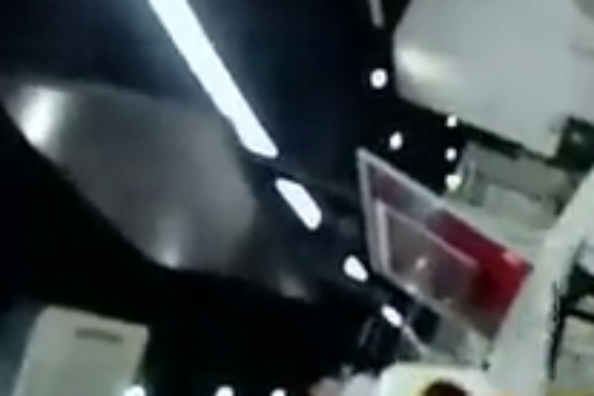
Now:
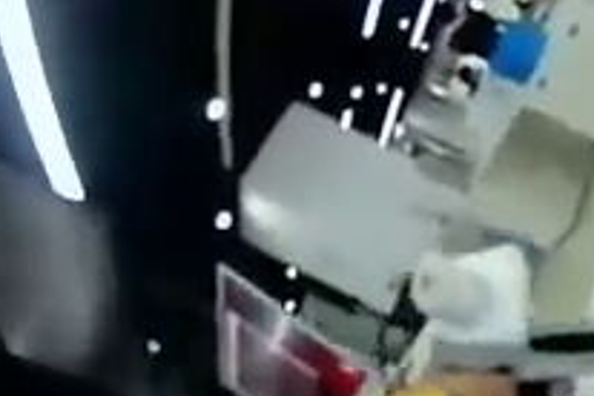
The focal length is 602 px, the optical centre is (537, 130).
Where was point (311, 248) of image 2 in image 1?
[470, 95]
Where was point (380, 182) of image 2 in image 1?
[536, 24]
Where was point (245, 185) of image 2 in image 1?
[398, 40]
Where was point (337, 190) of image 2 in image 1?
[493, 36]
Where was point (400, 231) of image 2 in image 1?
[560, 72]
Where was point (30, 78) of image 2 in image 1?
out of view
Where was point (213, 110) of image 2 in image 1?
out of view
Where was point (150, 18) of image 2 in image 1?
out of view
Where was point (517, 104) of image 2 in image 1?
out of view
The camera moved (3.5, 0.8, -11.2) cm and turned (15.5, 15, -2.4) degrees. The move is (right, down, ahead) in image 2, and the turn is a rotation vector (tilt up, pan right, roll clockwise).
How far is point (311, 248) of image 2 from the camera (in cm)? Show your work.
In image 1: (470, 95)
Lens distortion: too large to triangulate
Depth by eye ≈ 458.9 cm
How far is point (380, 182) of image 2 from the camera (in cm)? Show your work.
In image 1: (536, 24)
Lens distortion: small
Without the rotation = (536, 24) rotated by (-15.5, -15, 2.4) degrees = (376, 185)
Parallax in x = 376 - 380 = -4 px, too small to triangulate
Depth by eye ≈ 477.6 cm
